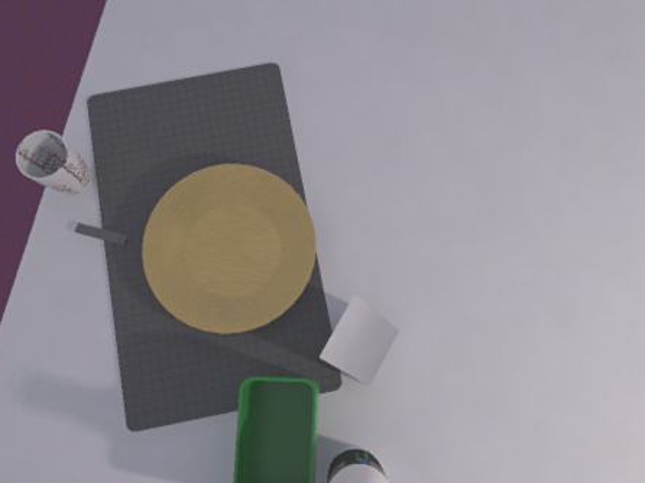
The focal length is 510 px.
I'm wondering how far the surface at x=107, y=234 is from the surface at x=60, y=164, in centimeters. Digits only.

10.7

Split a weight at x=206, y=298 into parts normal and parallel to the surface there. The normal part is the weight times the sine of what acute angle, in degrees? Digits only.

68

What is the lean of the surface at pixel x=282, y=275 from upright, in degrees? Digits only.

66

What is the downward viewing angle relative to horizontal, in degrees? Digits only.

76

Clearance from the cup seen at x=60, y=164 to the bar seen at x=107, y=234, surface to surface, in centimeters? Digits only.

3.6

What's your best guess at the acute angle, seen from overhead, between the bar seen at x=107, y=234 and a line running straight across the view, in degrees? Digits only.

15

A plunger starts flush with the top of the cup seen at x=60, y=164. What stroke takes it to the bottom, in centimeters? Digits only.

6.7

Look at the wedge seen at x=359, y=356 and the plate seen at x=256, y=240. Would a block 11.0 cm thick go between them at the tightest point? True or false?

False

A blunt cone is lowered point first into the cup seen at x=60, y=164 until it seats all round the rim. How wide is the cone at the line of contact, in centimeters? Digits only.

5.3

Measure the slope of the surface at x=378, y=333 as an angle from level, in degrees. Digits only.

52

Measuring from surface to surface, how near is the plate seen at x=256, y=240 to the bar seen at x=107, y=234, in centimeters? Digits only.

3.4

